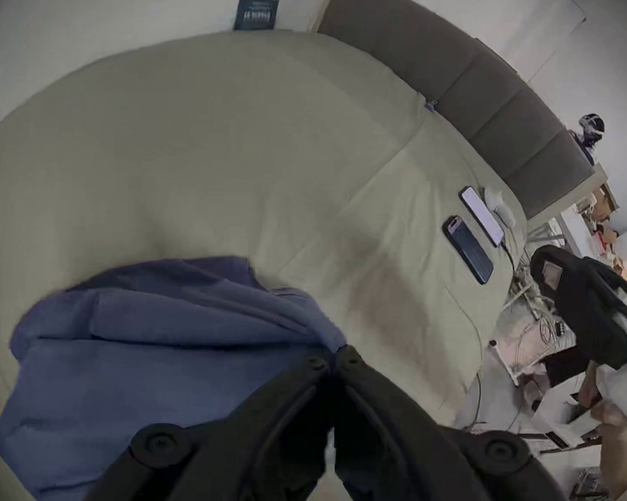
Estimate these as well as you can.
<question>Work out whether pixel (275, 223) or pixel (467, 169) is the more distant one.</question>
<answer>pixel (467, 169)</answer>
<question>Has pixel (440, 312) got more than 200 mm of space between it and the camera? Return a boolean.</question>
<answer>true</answer>
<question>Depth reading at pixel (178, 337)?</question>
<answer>~196 mm</answer>
